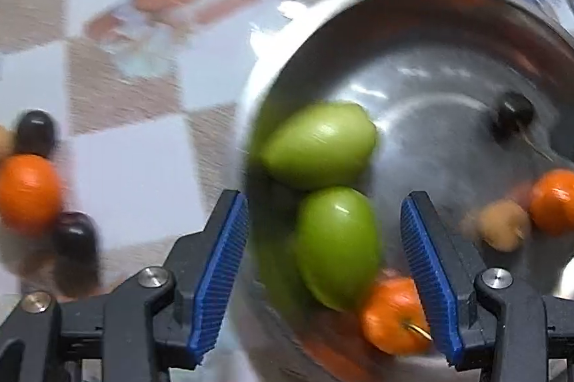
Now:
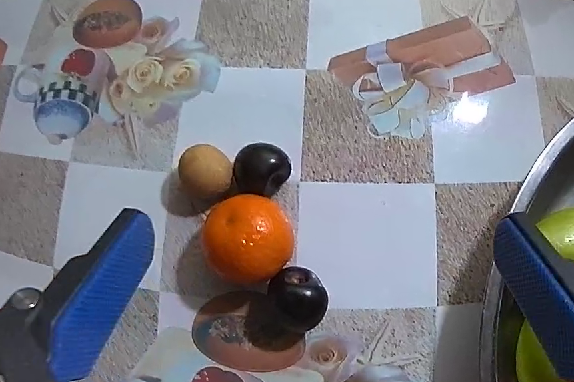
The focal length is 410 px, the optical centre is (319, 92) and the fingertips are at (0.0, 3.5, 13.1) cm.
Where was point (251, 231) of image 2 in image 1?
[17, 183]
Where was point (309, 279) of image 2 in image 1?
[78, 220]
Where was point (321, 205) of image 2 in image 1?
[93, 154]
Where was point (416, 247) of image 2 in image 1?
[176, 174]
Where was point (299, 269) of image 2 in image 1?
[74, 214]
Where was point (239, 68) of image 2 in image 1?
[17, 53]
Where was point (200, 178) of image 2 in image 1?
out of view
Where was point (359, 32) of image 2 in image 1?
out of view
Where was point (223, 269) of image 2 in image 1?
[13, 226]
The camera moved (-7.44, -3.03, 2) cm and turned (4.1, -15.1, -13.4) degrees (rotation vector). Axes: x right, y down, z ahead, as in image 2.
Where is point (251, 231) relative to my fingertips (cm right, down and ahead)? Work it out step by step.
In image 1: (17, 183)
Lens distortion: too large to triangulate
Estimated depth ≈ 15.4 cm
Right of the camera ≈ -2.7 cm
Down from the camera ≈ 5.5 cm
From the fingertips = (right, down, depth) - fingertips = (-2.7, 5.5, 15.4) - (0.0, 3.5, 13.1) = (-2.7, 2.0, 2.3) cm
Between the fingers? no
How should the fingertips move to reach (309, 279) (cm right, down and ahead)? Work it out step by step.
In image 1: (78, 220)
Lens distortion: too large to triangulate
Estimated depth ≈ 15.9 cm
Right of the camera ≈ -0.5 cm
Down from the camera ≈ 7.8 cm
From the fingertips = (right, down, depth) - fingertips = (-0.5, 7.8, 15.9) - (0.0, 3.5, 13.1) = (-0.5, 4.3, 2.8) cm
Between the fingers? no
